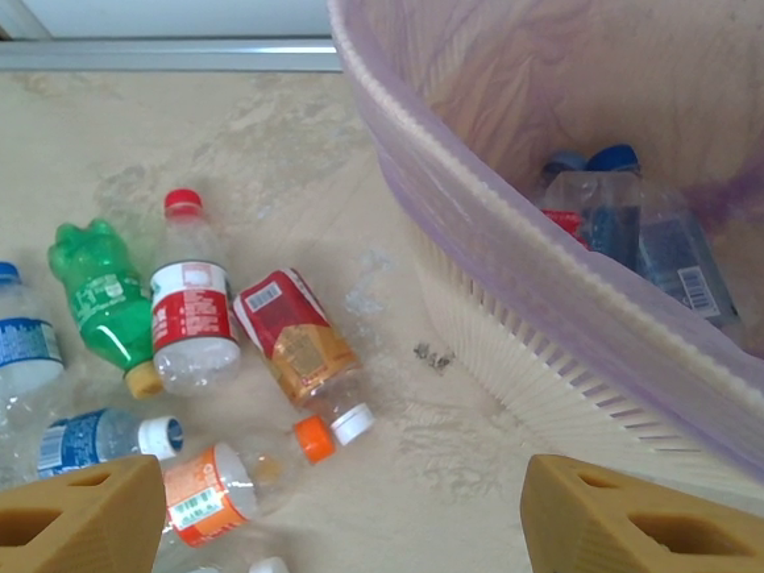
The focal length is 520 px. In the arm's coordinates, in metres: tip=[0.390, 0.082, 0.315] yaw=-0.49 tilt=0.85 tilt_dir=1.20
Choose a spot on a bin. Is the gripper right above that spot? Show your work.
Bin: pixel (515, 244)
Going straight down, the gripper lands at: (406, 490)
Gap right in the picture: about 0.037 m
Gap up in the picture: about 0.048 m
Picture right, in the arm's axes = (cos(yaw), sin(yaw)) = (cos(-0.49), sin(-0.49)) = (0.882, -0.471)
Picture up, in the arm's axes = (-sin(yaw), cos(yaw)) = (0.471, 0.882)
Move = gap right * picture right + gap up * picture up = 0.037 * (0.882, -0.471) + 0.048 * (0.471, 0.882) = (0.055, 0.025) m
Goal = tip + move = (0.390, 0.082) + (0.055, 0.025) = (0.445, 0.107) m
Length of the move = sqrt(0.055^2 + 0.025^2) = 0.060 m
Lined up (within 0.02 m)? 0.060 >= 0.02, so no
